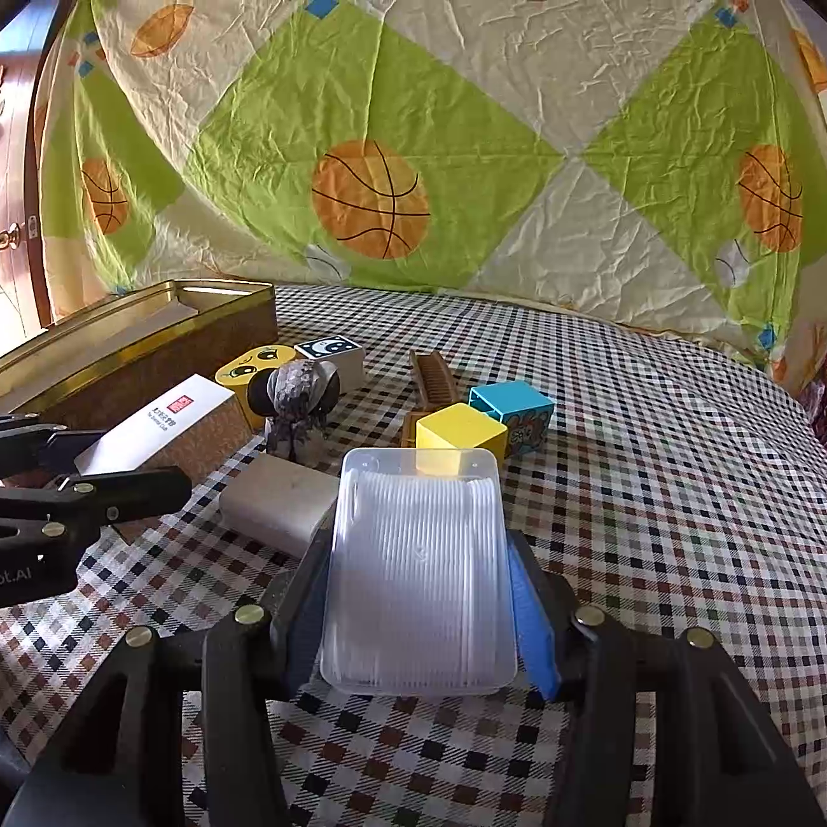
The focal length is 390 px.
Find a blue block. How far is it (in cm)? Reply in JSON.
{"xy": [520, 406], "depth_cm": 20.1}
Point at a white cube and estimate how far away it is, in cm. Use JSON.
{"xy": [340, 351], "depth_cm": 24.8}
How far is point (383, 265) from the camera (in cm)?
46.4
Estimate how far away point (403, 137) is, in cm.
35.9
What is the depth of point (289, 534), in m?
0.14
